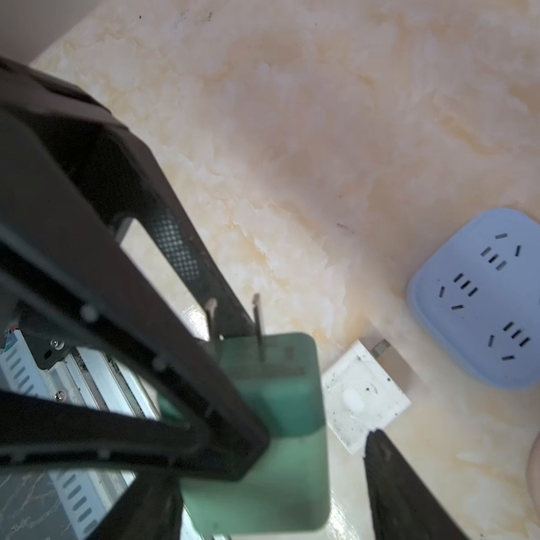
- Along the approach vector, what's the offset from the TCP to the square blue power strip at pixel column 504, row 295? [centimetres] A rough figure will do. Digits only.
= 12
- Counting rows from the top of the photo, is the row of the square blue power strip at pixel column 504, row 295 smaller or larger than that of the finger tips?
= smaller
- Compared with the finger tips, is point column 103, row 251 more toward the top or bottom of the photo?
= top
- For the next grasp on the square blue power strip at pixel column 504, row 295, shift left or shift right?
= right
